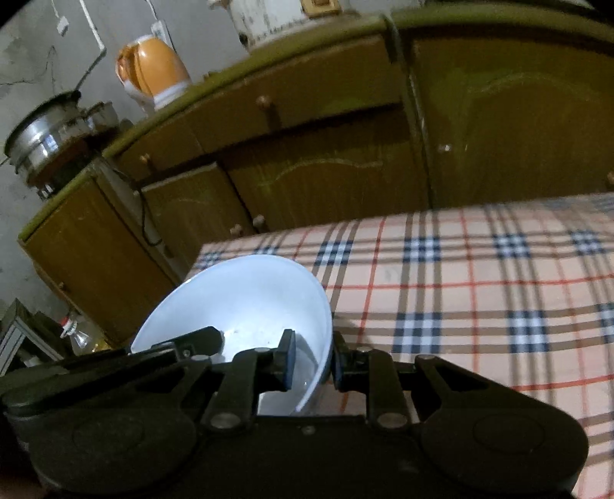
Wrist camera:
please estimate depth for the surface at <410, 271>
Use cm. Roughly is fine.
28 cm
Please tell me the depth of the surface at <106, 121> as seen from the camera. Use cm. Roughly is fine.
88 cm
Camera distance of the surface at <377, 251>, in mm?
312 mm
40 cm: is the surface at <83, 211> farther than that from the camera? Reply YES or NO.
YES
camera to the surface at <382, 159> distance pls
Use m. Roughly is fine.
0.43 m
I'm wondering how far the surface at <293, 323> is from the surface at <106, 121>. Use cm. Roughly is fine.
131 cm
